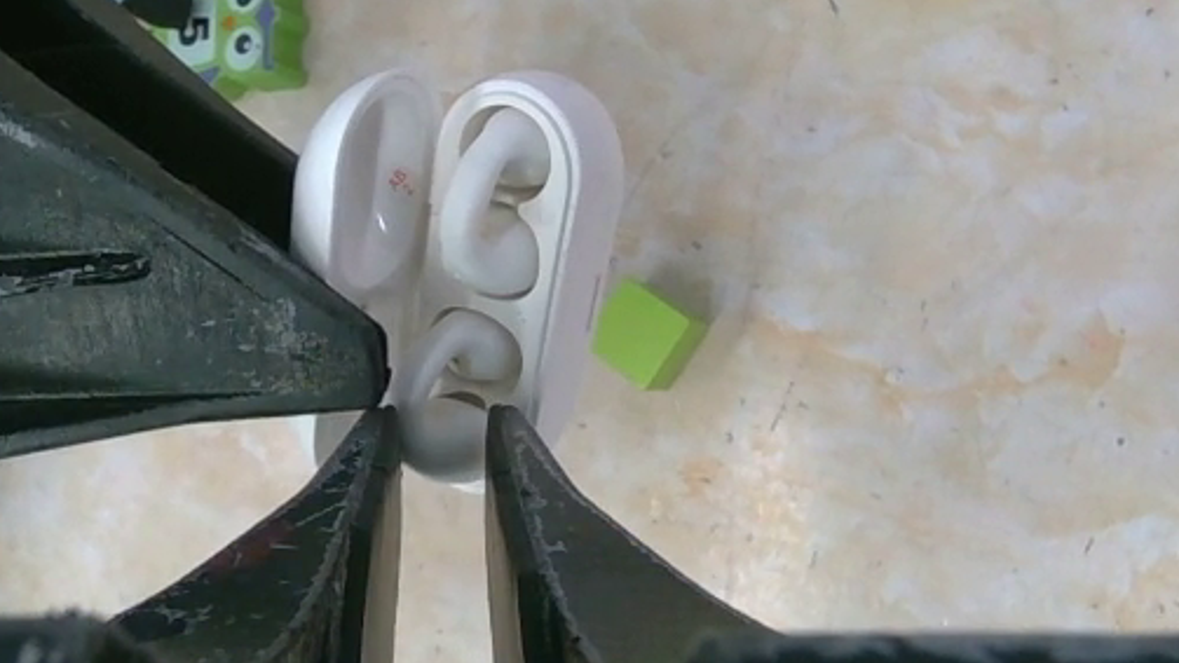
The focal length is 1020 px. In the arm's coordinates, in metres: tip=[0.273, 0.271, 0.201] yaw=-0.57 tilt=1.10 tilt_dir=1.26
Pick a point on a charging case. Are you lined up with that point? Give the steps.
Charging case: pixel (542, 219)
Going straight down, the gripper lands at: (454, 426)
Gap right in the image ~ 0.017 m
Gap up in the image ~ 0.029 m
Image right, in the arm's axes = (cos(yaw), sin(yaw)) = (cos(-0.57), sin(-0.57)) = (0.842, -0.540)
Image up, in the arm's axes = (-sin(yaw), cos(yaw)) = (0.540, 0.842)
Move = gap right * image right + gap up * image up = 0.017 * (0.842, -0.540) + 0.029 * (0.540, 0.842) = (0.030, 0.015) m
Target = tip + move = (0.273, 0.271) + (0.030, 0.015) = (0.303, 0.286) m
Length of the move = sqrt(0.030**2 + 0.015**2) = 0.034 m
Lined up (within 0.02 m)? 0.034 >= 0.02, so no
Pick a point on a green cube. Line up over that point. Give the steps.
Green cube: pixel (648, 331)
Going straight down, the gripper lands at: (454, 426)
Gap right in the image ~ -0.016 m, after correcting for the viewing angle (in raw pixels, the point is right of the landing spot)
Gap up in the image ~ 0.034 m
Image right, in the arm's axes = (cos(yaw), sin(yaw)) = (cos(-0.57), sin(-0.57)) = (0.842, -0.540)
Image up, in the arm's axes = (-sin(yaw), cos(yaw)) = (0.540, 0.842)
Move = gap right * image right + gap up * image up = -0.016 * (0.842, -0.540) + 0.034 * (0.540, 0.842) = (0.005, 0.037) m
Target = tip + move = (0.273, 0.271) + (0.005, 0.037) = (0.278, 0.308) m
Length of the move = sqrt(0.005**2 + 0.037**2) = 0.037 m
Lined up to begin with (within 0.02 m)? 0.037 >= 0.02, so no
